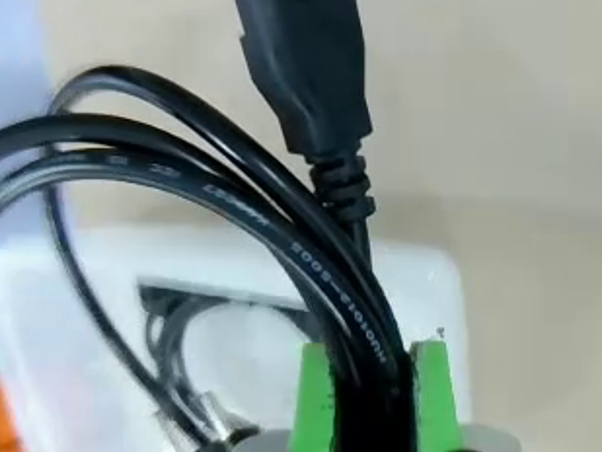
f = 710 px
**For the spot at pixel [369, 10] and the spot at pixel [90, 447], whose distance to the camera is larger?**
The spot at pixel [90, 447].

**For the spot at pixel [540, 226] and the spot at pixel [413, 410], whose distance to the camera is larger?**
The spot at pixel [540, 226].

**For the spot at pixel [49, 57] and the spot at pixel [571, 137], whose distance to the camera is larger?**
The spot at pixel [49, 57].

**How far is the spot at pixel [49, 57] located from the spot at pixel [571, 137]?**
38.6 cm.

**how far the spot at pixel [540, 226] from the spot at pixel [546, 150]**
4.4 cm.

